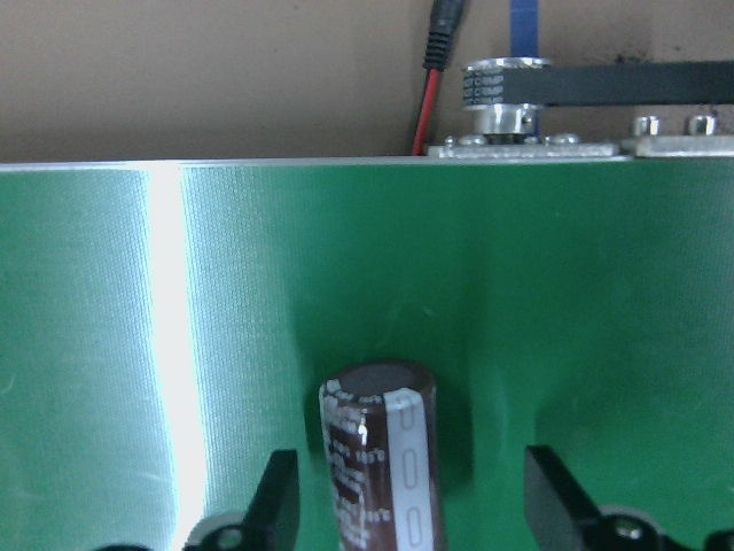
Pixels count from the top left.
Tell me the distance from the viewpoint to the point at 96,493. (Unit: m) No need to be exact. 0.17 m.
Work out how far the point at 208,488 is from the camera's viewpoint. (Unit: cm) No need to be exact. 17 cm.
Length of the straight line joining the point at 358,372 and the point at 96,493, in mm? 97 mm.
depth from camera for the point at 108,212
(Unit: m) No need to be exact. 0.15 m.
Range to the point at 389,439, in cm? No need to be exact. 13 cm.
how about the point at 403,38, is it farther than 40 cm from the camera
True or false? False.
